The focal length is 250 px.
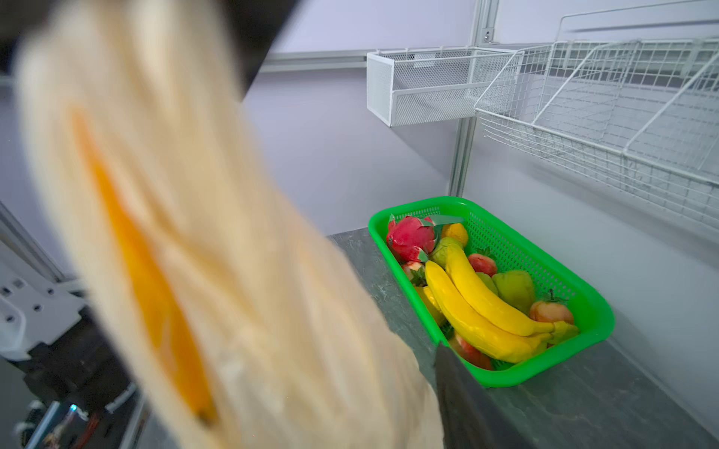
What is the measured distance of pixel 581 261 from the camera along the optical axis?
18.32 inches

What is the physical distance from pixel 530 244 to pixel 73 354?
0.67 m

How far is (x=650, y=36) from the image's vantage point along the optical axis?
1.058ft

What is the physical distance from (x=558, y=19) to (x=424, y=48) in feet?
0.77

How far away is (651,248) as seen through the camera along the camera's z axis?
373 mm

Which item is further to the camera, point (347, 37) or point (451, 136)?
point (451, 136)

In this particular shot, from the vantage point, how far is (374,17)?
504 mm

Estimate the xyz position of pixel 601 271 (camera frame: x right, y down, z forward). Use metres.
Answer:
(0.413, 0.091, 0.438)

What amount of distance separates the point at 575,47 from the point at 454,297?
41.2 cm

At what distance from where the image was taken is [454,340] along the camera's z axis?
37.2cm

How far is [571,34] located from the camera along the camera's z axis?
0.41m

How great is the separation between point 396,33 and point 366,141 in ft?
0.72

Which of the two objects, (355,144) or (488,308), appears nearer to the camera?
(488,308)

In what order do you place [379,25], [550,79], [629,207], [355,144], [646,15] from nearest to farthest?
[646,15] < [629,207] < [550,79] < [379,25] < [355,144]

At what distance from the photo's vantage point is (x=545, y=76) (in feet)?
1.48

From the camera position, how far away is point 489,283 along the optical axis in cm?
43.0

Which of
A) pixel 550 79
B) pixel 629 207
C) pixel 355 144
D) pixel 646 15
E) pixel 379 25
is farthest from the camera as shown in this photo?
pixel 355 144

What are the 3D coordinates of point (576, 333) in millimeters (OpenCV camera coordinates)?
(287, 149, 340)

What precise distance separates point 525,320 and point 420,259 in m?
0.20

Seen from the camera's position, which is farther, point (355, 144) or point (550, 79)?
point (355, 144)

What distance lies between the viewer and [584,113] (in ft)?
1.35

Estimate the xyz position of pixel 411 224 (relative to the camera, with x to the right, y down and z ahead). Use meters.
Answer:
(0.099, 0.017, 0.521)

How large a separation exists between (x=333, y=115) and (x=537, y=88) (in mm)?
403
